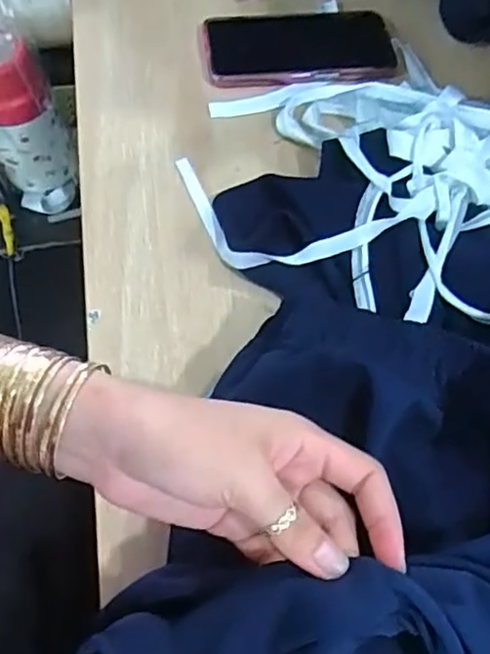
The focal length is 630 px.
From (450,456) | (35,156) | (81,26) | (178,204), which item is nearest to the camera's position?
(450,456)

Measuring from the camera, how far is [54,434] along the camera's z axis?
267mm

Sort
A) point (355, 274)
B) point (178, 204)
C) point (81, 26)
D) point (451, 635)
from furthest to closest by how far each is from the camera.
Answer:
point (81, 26) → point (178, 204) → point (355, 274) → point (451, 635)

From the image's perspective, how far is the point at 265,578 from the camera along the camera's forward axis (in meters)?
0.266

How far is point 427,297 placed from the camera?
415 mm

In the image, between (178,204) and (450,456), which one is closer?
(450,456)

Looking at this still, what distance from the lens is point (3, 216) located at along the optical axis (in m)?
0.871

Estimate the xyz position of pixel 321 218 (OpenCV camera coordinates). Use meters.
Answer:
(0.054, -0.076, 0.438)

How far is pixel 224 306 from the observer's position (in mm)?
444

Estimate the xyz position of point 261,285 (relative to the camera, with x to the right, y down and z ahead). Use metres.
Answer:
(0.012, -0.029, 0.445)

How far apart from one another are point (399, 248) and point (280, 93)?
0.191 m

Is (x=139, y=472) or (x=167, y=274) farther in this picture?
(x=167, y=274)

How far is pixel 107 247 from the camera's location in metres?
0.468

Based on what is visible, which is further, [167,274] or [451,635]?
[167,274]

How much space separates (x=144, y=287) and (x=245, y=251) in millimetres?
76

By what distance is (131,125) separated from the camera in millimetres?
522

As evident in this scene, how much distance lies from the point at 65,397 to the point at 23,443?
0.025 metres

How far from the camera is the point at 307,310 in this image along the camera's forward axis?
13.73 inches

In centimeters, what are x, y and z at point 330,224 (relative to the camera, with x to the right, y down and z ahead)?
(6.0, -7.1, 43.3)

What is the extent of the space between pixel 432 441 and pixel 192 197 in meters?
0.267

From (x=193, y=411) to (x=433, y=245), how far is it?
239mm

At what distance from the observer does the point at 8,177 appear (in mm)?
894

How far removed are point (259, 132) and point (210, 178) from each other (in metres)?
0.061
